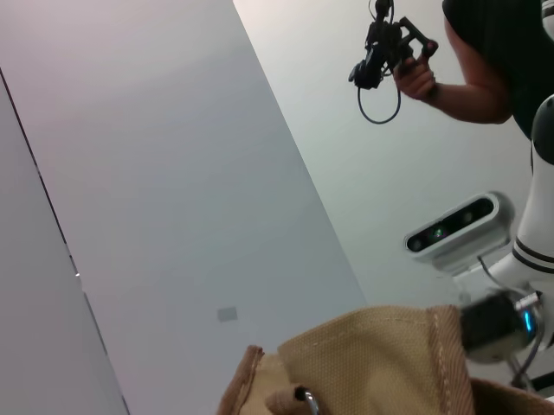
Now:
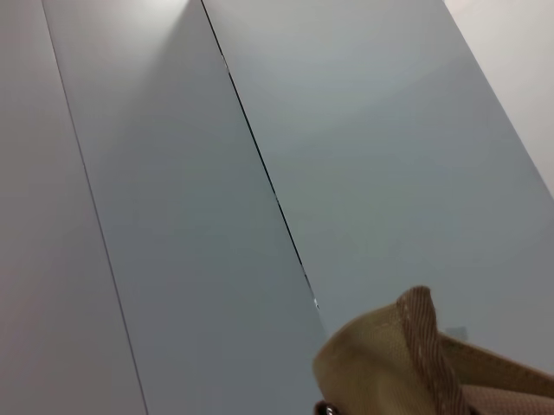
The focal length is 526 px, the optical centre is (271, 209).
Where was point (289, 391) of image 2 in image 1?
[45, 392]
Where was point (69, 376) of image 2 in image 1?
out of view
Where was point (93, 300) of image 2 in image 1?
out of view
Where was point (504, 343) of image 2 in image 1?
[269, 320]
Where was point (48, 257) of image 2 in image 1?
out of view
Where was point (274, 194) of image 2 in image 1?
[35, 169]
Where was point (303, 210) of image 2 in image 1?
[69, 188]
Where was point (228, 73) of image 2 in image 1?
out of view
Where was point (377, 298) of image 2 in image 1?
[151, 283]
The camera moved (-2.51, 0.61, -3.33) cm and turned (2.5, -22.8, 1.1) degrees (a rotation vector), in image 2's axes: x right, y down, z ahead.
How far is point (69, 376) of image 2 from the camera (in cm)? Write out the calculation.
Same point in image 1: out of view, so can't triangulate
Estimated depth: about 46.6 cm
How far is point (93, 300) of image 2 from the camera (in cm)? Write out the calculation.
Same point in image 1: out of view, so can't triangulate
Estimated depth: about 52.1 cm
